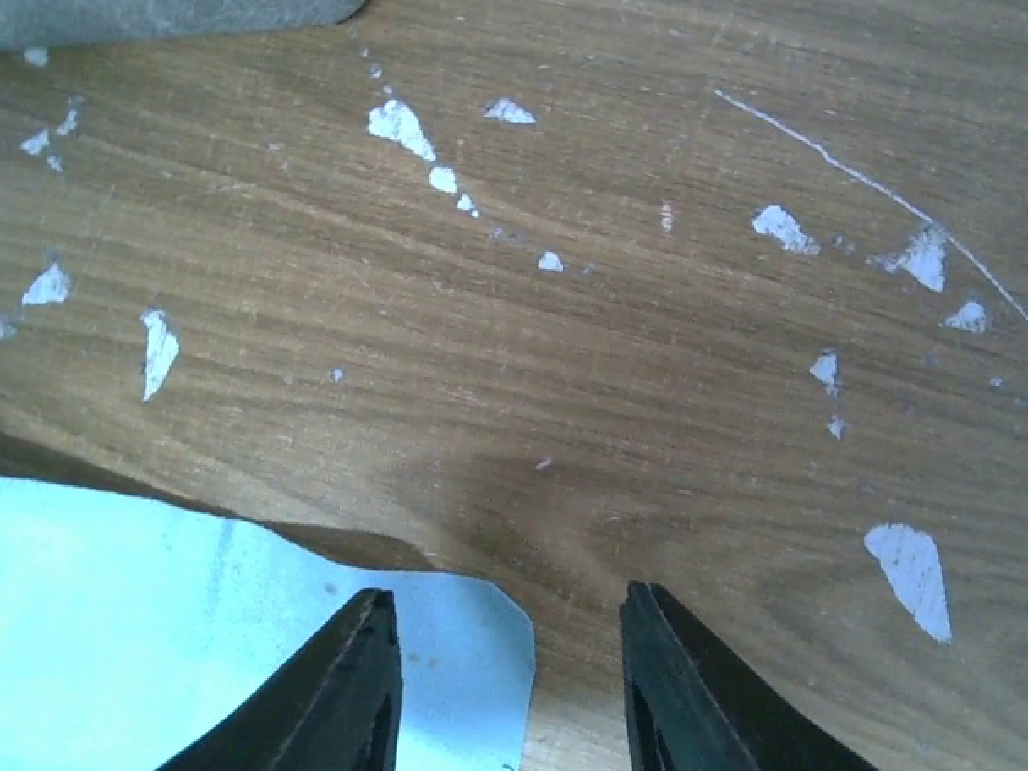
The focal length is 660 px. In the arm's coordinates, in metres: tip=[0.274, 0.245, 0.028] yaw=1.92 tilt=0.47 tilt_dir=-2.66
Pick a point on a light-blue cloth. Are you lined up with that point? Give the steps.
Light-blue cloth: pixel (127, 617)
Going straight down, the gripper lands at: (518, 588)
Offset right in the image ≈ -0.071 m
Offset up in the image ≈ -0.006 m
Image right, in the arm's axes = (cos(yaw), sin(yaw)) = (cos(1.92), sin(1.92)) = (-0.342, 0.940)
Image up, in the arm's axes = (-sin(yaw), cos(yaw)) = (-0.940, -0.342)
Move = offset right * image right + offset up * image up = -0.071 * (-0.342, 0.940) + (-0.006) * (-0.940, -0.342) = (0.030, -0.065) m
Goal = tip + move = (0.274, 0.245) + (0.030, -0.065) = (0.304, 0.180) m
Length of the move = sqrt(0.030^2 + (-0.065)^2) = 0.072 m
Lined up (within 0.02 m)? 0.072 >= 0.02, so no
